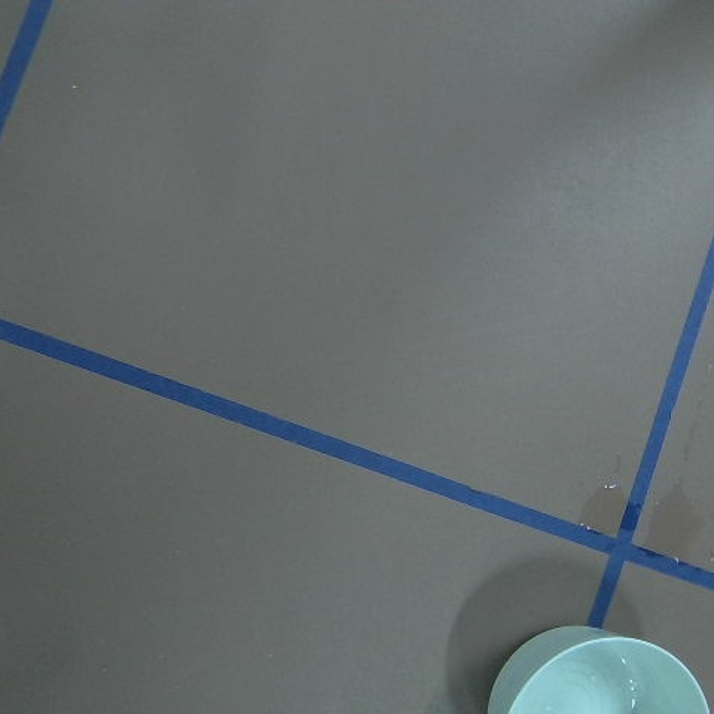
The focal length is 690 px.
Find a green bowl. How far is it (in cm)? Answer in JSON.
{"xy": [570, 670], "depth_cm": 39.5}
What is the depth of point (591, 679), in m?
0.397
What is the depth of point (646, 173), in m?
0.403
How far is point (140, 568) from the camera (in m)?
0.366
